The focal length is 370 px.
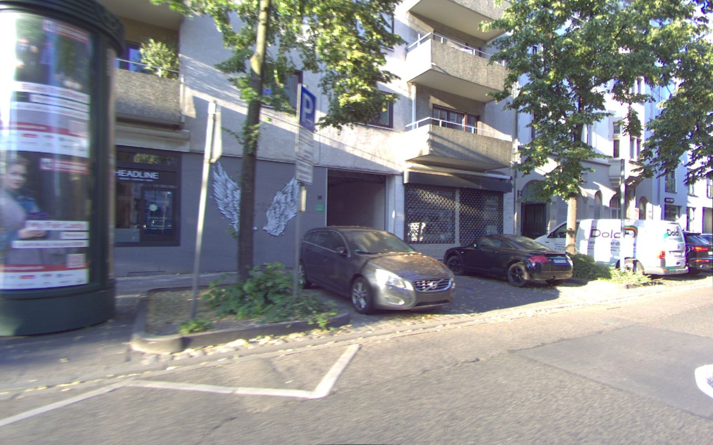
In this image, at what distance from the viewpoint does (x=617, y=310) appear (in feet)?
22.8

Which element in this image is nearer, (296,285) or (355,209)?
(296,285)

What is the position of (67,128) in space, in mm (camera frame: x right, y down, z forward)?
(-3923, -1247, 4920)

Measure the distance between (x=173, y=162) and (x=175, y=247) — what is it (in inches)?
137

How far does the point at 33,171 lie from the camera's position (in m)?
4.66

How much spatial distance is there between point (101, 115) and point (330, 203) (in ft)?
45.8

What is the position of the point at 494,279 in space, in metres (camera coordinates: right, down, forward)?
(3.87, 1.48, 10.43)

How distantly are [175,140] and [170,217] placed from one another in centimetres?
214

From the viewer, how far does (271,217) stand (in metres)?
11.8

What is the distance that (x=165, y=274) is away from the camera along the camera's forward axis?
10045mm

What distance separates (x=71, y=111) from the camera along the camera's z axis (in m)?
4.95

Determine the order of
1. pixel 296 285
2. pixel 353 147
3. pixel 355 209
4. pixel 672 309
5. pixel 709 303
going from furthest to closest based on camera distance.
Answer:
pixel 355 209
pixel 353 147
pixel 709 303
pixel 672 309
pixel 296 285

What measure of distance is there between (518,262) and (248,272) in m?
7.06

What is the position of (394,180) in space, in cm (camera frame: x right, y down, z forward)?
(139, -170, 1435)

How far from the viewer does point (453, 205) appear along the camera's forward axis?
1590 cm

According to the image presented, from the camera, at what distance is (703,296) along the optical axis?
8270mm

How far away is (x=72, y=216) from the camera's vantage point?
494 centimetres

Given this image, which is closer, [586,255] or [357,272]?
[357,272]

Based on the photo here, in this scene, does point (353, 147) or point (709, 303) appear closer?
point (709, 303)

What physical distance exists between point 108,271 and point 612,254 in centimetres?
1394

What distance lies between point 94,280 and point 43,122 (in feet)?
6.98

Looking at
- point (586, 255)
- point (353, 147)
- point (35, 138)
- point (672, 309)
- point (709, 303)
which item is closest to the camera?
point (35, 138)

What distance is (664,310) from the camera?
706cm
